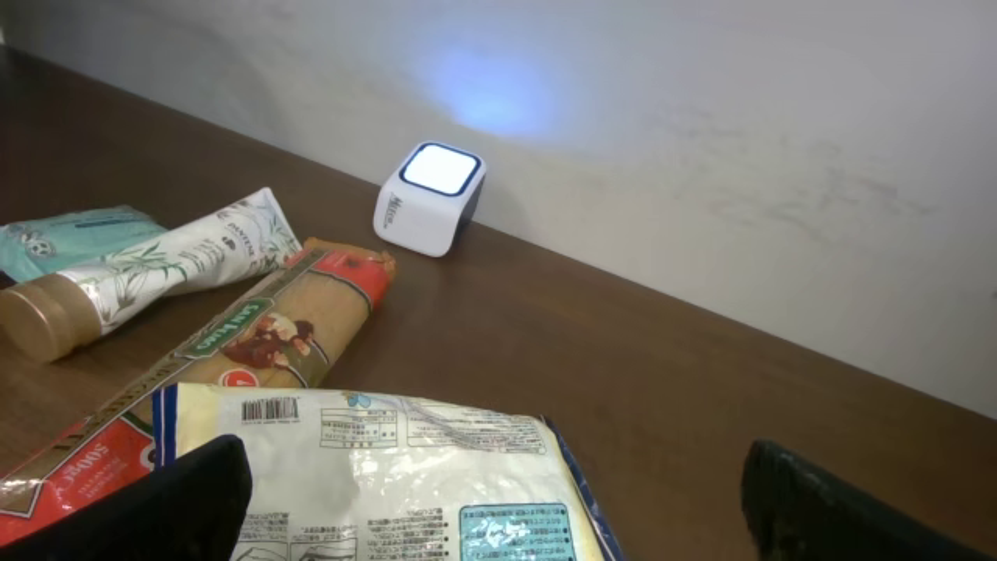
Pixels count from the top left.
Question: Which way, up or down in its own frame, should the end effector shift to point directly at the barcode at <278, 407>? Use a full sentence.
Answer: To aim directly at the barcode at <278, 407>, the end effector must shift, in its own frame, down.

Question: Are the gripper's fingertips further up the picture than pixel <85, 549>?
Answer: Yes.

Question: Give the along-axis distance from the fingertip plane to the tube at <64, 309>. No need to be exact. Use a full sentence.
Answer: The forward offset of the tube at <64, 309> from the gripper's fingertips along the gripper's pointing direction is 7 inches.

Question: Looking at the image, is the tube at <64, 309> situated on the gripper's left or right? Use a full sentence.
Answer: With the gripper as reference, the tube at <64, 309> sits to the left.

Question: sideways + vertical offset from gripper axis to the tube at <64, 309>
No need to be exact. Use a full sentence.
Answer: The alignment correction needed for the tube at <64, 309> in the gripper frame is 10 inches left and 3 inches down.

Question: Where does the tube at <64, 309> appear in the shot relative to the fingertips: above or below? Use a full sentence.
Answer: In the shot, the tube at <64, 309> is above the fingertips.

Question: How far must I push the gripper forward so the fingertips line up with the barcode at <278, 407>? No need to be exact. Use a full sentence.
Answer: The gripper's remaining advance to be level with the barcode at <278, 407> is 5 inches.

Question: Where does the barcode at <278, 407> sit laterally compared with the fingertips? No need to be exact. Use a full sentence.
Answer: Taken left-right from the claw, the barcode at <278, 407> is located 4 inches left.

